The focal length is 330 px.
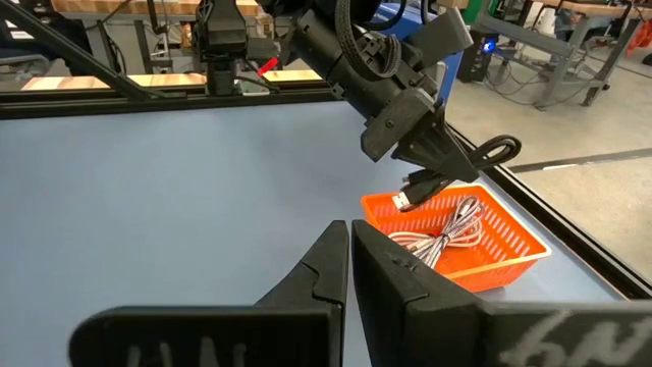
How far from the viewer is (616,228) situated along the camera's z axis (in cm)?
170.0

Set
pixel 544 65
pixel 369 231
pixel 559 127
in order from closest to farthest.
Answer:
pixel 369 231 → pixel 559 127 → pixel 544 65

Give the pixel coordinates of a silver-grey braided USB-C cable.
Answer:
(447, 229)

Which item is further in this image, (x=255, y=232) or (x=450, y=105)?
(x=450, y=105)

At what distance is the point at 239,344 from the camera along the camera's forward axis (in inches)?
1.39

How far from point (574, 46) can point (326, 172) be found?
3.018m

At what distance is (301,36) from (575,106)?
3.594 m

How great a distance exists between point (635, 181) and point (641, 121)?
1181 millimetres

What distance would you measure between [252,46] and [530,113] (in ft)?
9.514

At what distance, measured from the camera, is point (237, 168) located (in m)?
0.463

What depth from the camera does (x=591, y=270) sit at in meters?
0.365

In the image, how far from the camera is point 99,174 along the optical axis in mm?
428

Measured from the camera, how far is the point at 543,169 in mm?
2095

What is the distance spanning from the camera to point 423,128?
265 mm

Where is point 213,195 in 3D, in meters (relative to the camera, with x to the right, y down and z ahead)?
(-0.138, 0.016, 0.415)

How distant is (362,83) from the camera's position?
26.9 cm

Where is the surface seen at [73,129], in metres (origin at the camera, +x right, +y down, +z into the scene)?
(-0.385, -0.081, 0.506)

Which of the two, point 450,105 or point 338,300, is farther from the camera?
point 450,105
